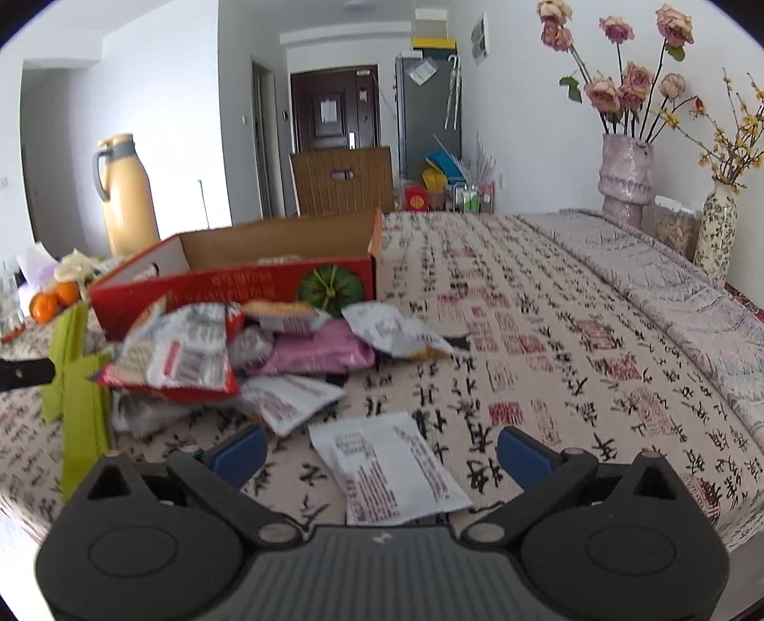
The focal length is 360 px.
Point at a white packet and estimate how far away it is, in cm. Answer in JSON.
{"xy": [396, 335], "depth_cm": 25.2}
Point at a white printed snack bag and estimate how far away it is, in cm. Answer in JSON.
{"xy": [285, 401], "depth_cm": 21.7}
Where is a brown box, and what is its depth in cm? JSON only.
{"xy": [335, 179], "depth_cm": 124.1}
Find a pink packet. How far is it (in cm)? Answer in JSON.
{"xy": [330, 350], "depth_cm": 25.2}
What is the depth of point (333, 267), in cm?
28.2
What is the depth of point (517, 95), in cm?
136.3
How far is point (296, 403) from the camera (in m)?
0.218
